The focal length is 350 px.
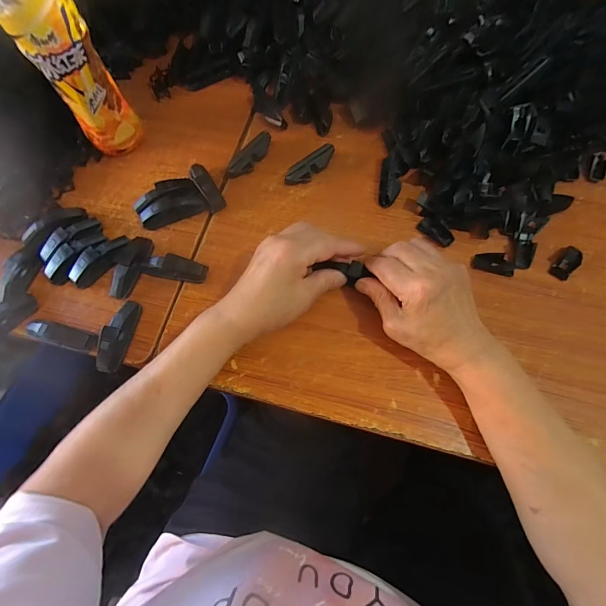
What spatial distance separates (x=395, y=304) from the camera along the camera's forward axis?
322 mm

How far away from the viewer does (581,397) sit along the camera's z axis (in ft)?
1.086

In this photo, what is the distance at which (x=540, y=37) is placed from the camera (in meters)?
0.399

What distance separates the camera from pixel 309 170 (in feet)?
1.373

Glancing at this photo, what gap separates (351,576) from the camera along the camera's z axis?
11.43 inches

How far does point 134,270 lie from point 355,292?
0.783 feet

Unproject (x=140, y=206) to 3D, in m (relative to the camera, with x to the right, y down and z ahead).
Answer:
(-0.188, -0.111, 0.405)

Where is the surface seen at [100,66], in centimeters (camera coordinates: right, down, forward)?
(-22.2, -26.0, 38.3)

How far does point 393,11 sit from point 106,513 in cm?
61.7

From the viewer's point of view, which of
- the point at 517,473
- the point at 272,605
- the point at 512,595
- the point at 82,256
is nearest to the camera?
the point at 272,605

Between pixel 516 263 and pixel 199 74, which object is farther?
pixel 199 74

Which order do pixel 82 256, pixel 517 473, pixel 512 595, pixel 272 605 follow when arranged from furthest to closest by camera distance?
pixel 512 595 > pixel 82 256 > pixel 517 473 > pixel 272 605

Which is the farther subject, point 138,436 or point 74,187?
point 74,187

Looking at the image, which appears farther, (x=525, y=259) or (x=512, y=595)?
(x=512, y=595)

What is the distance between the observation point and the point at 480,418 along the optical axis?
11.81 inches

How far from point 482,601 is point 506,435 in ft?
1.026

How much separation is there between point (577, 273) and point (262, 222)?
0.347 metres

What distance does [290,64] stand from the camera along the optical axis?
474mm

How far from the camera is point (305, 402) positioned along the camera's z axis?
1.087 ft

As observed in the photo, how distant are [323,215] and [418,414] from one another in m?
0.239

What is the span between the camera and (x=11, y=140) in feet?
1.401

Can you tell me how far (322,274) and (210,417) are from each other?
0.525 metres

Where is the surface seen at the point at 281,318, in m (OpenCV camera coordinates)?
(-0.020, 0.014, 0.314)
